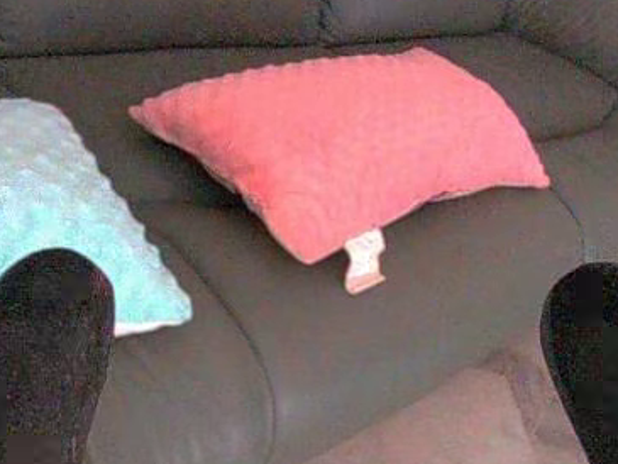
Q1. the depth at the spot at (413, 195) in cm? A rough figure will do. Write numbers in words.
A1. Sixty-six centimetres.

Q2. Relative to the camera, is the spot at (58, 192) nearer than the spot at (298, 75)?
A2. Yes.

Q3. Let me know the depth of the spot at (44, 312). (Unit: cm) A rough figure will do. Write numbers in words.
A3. Eight centimetres.

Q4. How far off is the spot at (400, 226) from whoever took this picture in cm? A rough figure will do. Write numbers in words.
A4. Sixty-nine centimetres.

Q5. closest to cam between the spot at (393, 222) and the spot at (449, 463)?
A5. The spot at (393, 222).

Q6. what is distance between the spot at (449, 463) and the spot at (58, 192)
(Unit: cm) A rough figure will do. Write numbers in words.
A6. Eighty-one centimetres.

